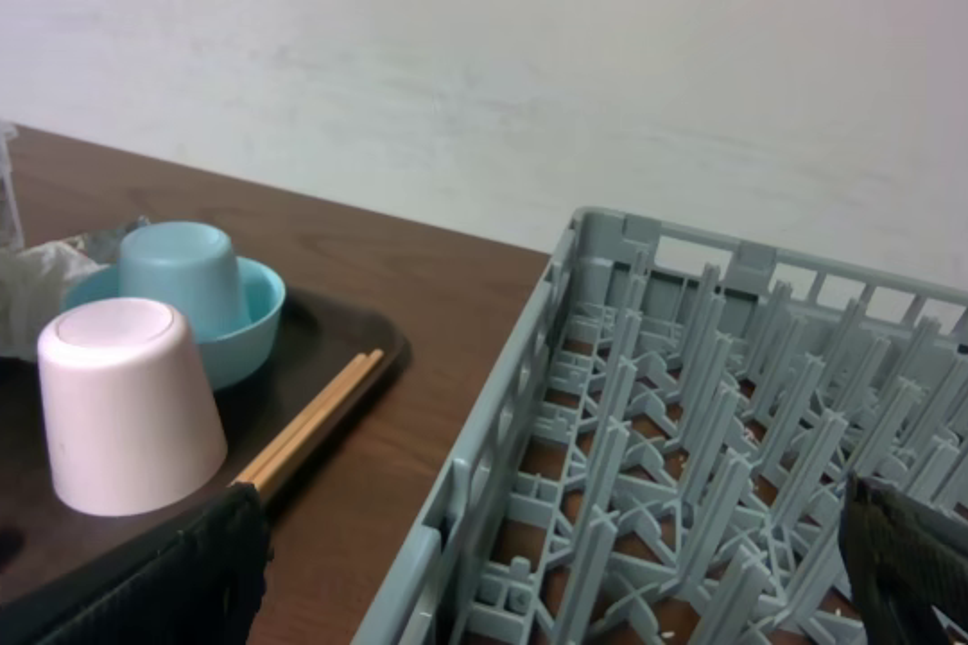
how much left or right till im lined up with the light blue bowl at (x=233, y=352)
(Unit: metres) left by 0.181
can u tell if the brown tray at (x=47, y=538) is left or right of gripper left
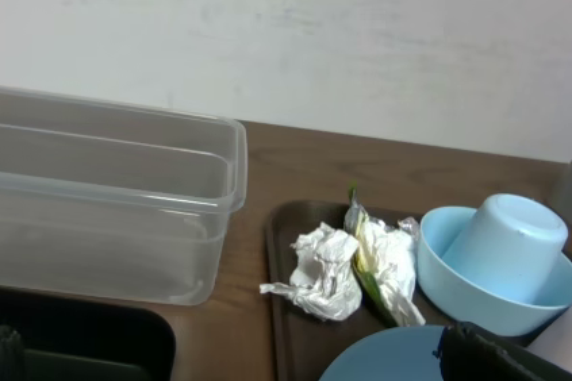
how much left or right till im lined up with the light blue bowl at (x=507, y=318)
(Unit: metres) right by 0.195
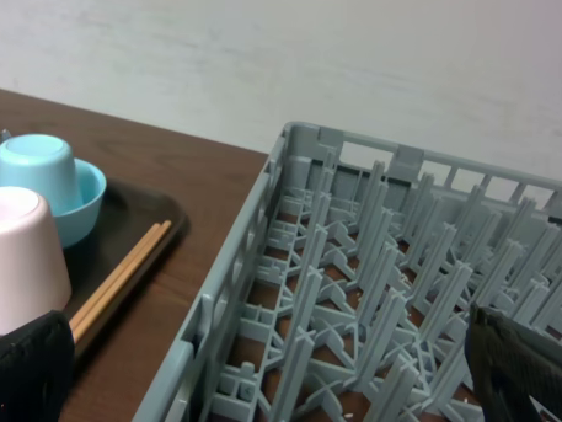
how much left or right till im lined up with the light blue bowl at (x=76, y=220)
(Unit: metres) left by 0.158
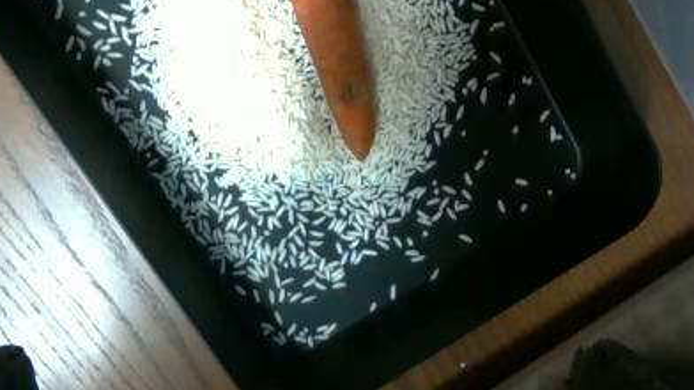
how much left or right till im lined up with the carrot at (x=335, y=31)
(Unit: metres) right by 0.013
